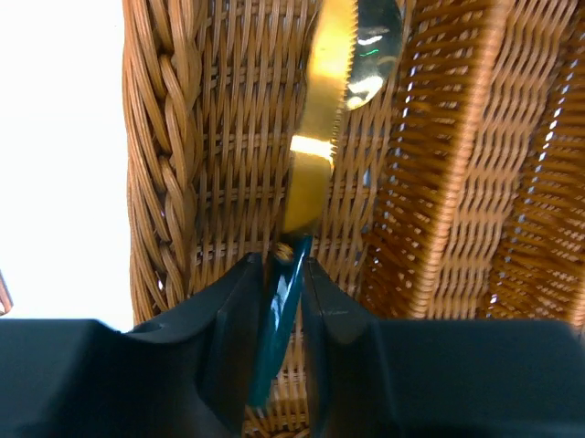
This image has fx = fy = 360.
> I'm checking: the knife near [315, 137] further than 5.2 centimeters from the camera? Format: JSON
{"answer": true}
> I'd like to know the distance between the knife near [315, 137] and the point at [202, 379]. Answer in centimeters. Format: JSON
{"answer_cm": 8.9}
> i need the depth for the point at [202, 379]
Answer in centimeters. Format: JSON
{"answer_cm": 6.6}
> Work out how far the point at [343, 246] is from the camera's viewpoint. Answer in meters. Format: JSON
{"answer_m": 0.181}
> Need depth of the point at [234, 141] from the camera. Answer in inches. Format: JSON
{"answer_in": 6.0}
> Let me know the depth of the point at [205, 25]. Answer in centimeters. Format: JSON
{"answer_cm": 13.2}
